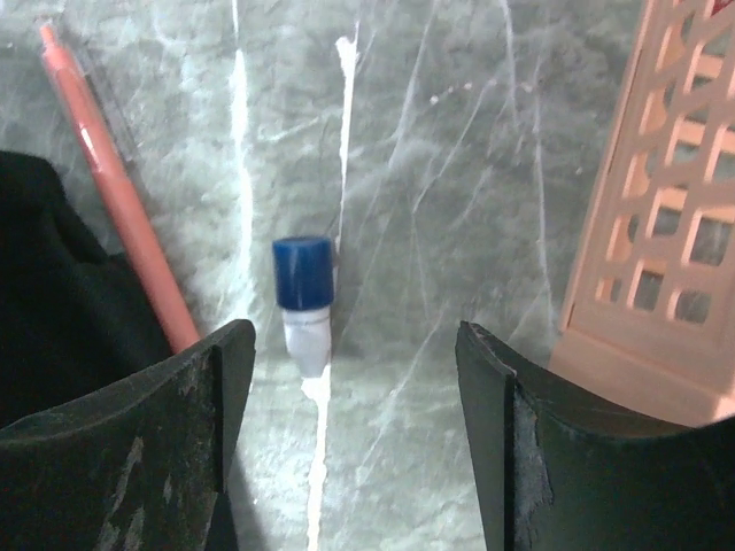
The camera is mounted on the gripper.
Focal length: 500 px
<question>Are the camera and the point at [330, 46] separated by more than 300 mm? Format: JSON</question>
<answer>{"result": false}</answer>
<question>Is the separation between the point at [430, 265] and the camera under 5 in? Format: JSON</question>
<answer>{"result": false}</answer>
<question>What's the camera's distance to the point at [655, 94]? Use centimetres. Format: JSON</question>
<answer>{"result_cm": 15.8}</answer>
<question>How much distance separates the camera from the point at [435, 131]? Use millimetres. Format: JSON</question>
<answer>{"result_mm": 181}</answer>
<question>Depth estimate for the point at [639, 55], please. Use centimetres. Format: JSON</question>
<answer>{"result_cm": 17.4}</answer>
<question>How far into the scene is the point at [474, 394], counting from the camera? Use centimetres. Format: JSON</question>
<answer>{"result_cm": 11.9}</answer>
